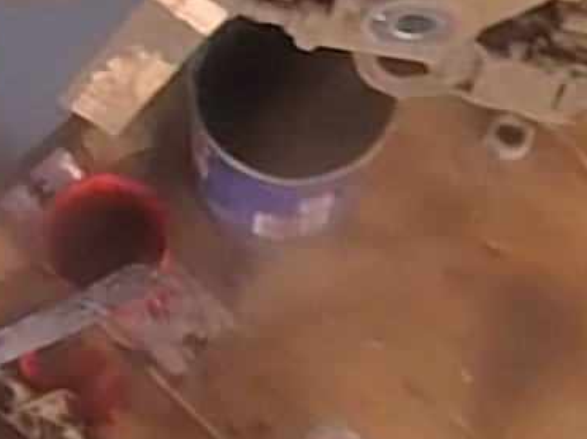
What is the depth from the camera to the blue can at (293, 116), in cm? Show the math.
Opposite edges: (269, 26), (269, 240)
Actual size parallel to the image plane ≈ 11.4 cm
Size in pixels = 240 - 26 = 214 px
Focal length ≈ 1140 px
Distance from the camera = focal length * actual size / size in pixels = 1140 * 11.4 / 214 = 60.7 cm
